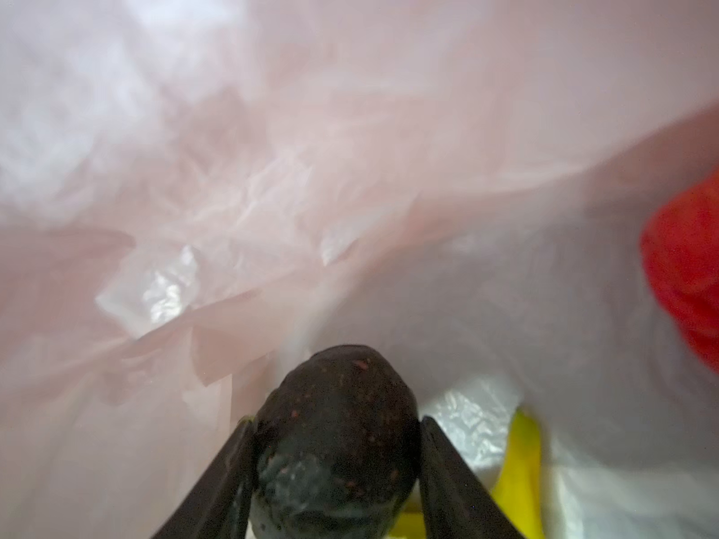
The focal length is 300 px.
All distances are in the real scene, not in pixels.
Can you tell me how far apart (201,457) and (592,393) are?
0.182m

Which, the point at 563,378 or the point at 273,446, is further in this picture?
the point at 563,378

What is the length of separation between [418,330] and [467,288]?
0.091ft

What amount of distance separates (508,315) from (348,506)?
83mm

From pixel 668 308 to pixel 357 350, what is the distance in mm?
91

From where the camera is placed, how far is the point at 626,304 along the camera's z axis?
0.102 metres

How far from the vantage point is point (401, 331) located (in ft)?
0.474

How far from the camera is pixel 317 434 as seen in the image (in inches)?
3.02

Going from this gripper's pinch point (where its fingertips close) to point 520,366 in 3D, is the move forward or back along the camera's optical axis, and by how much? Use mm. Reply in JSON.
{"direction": "forward", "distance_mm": 22}

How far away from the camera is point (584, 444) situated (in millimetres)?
107

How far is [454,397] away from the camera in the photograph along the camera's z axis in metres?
0.131

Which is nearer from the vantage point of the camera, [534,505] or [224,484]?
[224,484]

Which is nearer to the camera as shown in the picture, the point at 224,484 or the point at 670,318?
the point at 224,484

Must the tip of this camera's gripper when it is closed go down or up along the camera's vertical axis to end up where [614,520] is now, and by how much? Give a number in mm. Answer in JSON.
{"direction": "down", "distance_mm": 24}

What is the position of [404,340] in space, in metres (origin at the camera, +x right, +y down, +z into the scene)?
(0.020, 0.030, 0.144)

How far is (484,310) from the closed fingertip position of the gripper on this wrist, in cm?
7.2

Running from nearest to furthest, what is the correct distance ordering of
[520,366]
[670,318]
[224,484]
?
1. [224,484]
2. [670,318]
3. [520,366]

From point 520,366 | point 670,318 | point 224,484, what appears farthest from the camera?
point 520,366

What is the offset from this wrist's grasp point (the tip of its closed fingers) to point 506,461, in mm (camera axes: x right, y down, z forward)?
(61, 16, 21)

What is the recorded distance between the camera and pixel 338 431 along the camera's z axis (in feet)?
0.255

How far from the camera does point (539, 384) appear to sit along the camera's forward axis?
4.50 inches

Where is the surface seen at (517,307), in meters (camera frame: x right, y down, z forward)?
(0.058, 0.013, 0.118)

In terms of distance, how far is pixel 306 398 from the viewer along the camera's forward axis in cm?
8.3

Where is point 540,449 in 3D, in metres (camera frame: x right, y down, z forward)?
(0.063, 0.059, 0.114)

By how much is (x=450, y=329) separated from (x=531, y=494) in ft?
0.187

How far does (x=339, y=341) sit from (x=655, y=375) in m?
0.117

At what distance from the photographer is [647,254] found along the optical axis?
9.8 centimetres
